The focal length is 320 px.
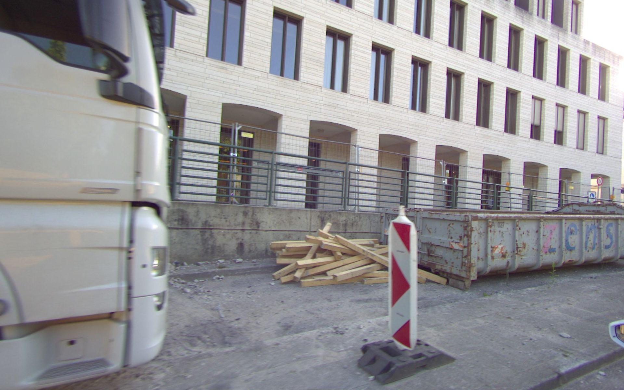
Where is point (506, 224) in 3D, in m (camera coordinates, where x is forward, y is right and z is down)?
(5.93, 3.57, 0.48)

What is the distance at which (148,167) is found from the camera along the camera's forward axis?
2127 mm

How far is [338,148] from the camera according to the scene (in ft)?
56.9

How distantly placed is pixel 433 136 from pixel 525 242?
36.9ft

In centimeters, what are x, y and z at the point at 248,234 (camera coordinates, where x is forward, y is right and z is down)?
(682, -141, 76)

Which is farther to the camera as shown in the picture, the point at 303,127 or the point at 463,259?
the point at 303,127

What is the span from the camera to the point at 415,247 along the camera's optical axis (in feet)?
21.1

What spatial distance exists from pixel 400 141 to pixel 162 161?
16354mm

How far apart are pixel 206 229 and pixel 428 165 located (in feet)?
42.7

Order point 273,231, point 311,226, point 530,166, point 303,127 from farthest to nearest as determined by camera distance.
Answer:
point 530,166 → point 303,127 → point 311,226 → point 273,231

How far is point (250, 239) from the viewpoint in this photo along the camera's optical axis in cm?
685

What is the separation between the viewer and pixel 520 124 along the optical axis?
19652 millimetres

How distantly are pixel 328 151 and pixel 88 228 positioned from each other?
15469mm

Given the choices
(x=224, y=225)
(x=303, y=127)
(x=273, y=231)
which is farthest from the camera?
(x=303, y=127)

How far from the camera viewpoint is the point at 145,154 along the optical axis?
213 cm

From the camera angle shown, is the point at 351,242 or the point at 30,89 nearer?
the point at 30,89

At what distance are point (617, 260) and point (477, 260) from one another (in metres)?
5.97

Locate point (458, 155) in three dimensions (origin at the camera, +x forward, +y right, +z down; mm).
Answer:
(17972, 8092, -2245)

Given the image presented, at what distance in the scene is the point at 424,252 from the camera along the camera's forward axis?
6.20 metres

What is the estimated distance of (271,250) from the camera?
6.69m

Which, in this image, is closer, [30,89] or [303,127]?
[30,89]

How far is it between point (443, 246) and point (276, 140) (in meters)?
8.69

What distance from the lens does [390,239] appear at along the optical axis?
2836 mm
